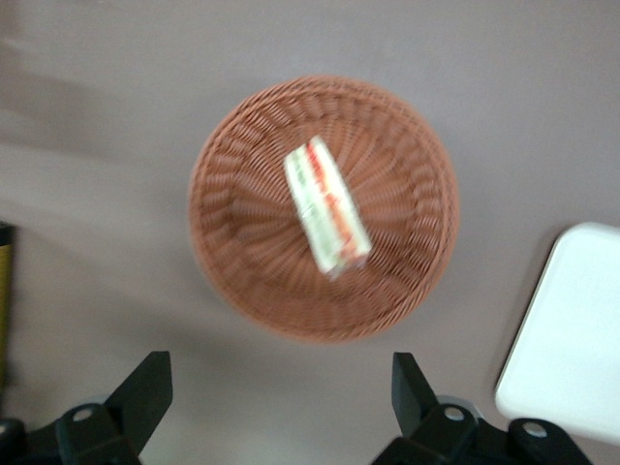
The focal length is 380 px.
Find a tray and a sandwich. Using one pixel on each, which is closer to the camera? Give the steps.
Tray: pixel (571, 335), depth ≈ 47.7 cm
Sandwich: pixel (326, 204), depth ≈ 36.8 cm
Compare the depths: 36.8 < 47.7
Closer: sandwich
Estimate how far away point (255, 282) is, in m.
0.466
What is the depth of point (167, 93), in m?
0.441
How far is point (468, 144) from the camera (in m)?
0.435
